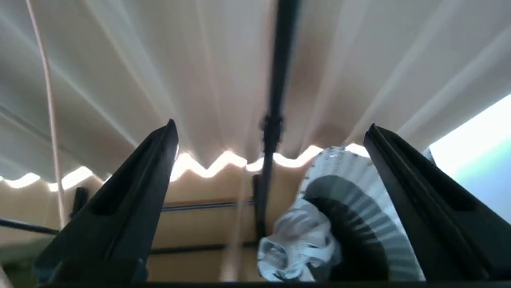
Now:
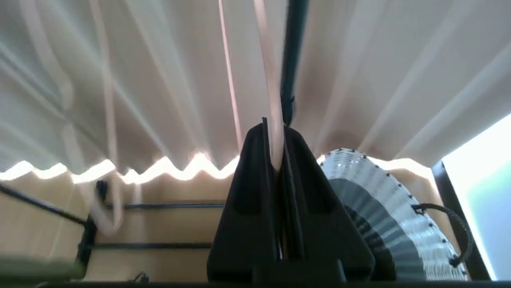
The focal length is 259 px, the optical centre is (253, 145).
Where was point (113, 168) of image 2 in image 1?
[91, 174]
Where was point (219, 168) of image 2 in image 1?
[206, 166]
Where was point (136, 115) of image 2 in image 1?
[110, 121]
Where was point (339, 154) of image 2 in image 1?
[331, 153]
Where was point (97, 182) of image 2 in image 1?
[77, 189]
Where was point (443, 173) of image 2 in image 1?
[430, 157]
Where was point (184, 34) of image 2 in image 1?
[152, 33]
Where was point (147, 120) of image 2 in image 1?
[122, 125]
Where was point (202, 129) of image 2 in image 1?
[184, 129]
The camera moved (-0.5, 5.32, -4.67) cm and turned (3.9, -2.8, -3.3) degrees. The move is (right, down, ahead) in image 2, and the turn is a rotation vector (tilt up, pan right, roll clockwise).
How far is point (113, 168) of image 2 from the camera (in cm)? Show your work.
Match in image 1: (91, 174)
Lens distortion: small
Without the rotation = (91, 174) rotated by (-3.9, 2.8, 3.3) degrees = (105, 182)
Shift in y = 182 − 168 = 14 px
Pixels from centre = 182 − 145 = 37 px
Depth = (focal length × move down − pixels from centre × move ahead) ÷ shift = (259 × 5.32 − 37 × (-4.67)) ÷ 14 = (1377.88 − (-172.79)) ÷ 14 = 1550.67 ÷ 14 = 110.8 cm
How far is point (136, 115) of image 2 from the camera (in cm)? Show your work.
Match in image 1: (110, 121)
Lens distortion: small
Without the rotation = (110, 121) rotated by (-3.9, 2.8, 3.3) degrees = (128, 131)
Shift in y = 131 − 115 = 16 px
Pixels from centre = 131 − 145 = -14 px
Depth = (focal length × move down − pixels from centre × move ahead) ÷ shift = (259 × 5.32 − (-14) × (-4.67)) ÷ 16 = (1377.88 − 65.38) ÷ 16 = 1312.5 ÷ 16 = 82.0 cm
